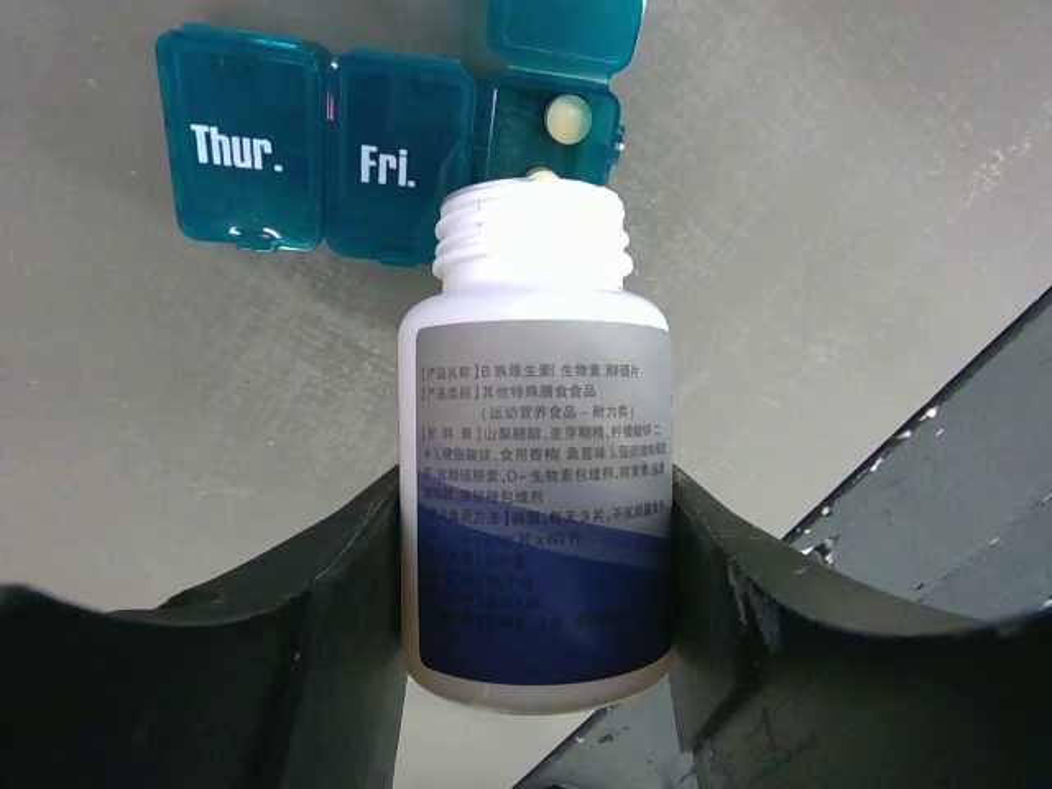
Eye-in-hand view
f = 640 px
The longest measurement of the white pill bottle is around 8.3 cm.
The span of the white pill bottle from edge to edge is 4.6 cm.
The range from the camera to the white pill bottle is 9.8 cm.
